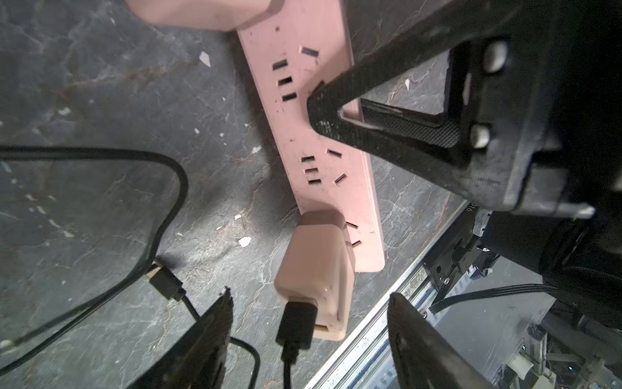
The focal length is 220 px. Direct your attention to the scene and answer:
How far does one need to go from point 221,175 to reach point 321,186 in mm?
56

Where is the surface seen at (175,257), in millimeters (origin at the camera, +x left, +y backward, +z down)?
(75, -122, 37)

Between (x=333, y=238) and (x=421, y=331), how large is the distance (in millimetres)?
48

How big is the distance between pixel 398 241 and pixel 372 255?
9.8cm

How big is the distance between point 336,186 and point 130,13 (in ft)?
0.367

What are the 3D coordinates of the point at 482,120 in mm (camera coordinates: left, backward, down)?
(-51, -64, -18)

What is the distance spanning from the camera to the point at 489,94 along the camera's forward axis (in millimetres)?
61

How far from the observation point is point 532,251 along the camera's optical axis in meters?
0.202

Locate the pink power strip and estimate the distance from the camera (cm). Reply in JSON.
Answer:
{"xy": [290, 128], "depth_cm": 10.6}

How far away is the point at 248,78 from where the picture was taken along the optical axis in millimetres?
113

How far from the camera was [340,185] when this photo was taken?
113mm

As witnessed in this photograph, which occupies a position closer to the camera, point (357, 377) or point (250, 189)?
point (250, 189)

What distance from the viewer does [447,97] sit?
0.340ft

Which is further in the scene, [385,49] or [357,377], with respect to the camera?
[357,377]

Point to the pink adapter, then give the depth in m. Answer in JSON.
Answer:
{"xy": [316, 256], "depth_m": 0.101}

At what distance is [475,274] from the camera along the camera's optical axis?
0.301 m

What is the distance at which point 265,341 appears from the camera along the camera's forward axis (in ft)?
0.553

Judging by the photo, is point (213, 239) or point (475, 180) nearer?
point (475, 180)

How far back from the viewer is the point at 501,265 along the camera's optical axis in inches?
13.20
